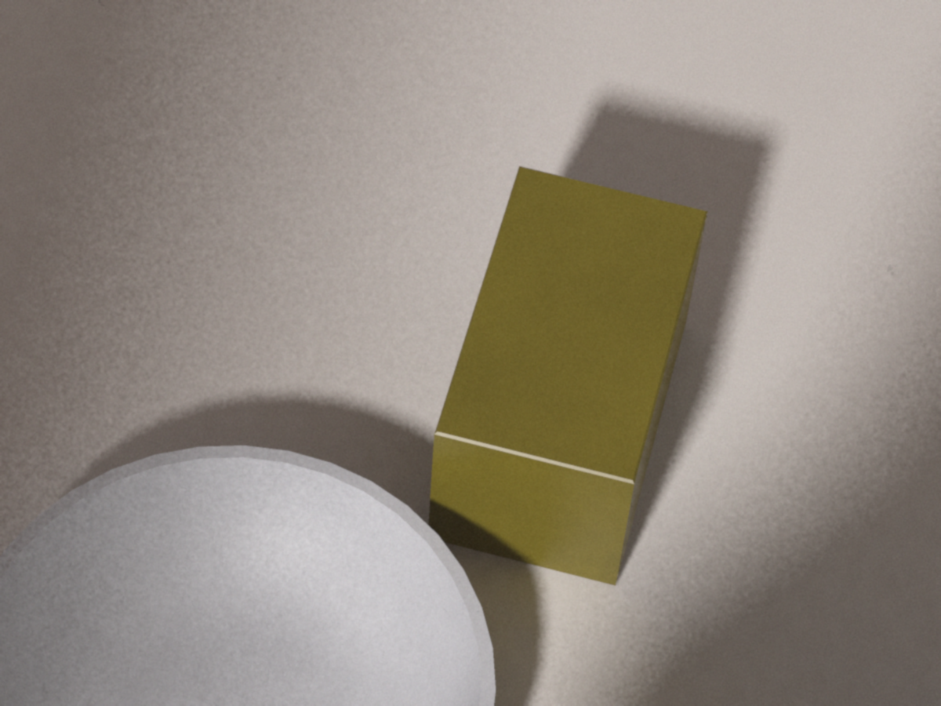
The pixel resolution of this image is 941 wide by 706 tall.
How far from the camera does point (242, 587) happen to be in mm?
631

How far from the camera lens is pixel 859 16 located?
731 mm

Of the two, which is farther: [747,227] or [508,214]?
[747,227]

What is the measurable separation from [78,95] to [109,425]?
0.10 metres

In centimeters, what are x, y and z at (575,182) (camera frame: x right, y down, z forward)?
(2.3, -3.8, 64.3)

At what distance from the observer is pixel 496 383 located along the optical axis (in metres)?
0.61

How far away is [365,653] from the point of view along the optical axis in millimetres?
623

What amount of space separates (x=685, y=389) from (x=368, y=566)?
0.302 ft

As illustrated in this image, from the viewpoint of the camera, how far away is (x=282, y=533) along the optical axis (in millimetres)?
631

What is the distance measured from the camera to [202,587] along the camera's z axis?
630mm

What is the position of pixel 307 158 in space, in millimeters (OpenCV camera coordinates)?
(-40, -47, 700)

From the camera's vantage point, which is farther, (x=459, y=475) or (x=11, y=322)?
(x=11, y=322)

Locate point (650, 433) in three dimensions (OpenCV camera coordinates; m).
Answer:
(0.039, 0.017, 0.624)

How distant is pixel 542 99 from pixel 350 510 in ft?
0.45

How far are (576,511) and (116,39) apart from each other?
0.609 ft

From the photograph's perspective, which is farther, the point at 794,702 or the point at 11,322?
the point at 11,322

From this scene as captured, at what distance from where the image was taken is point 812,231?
2.280 ft

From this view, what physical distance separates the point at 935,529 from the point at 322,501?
139mm

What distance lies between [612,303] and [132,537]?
0.12 m

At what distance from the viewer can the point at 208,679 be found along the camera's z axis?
620 millimetres

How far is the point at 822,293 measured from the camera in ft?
2.25
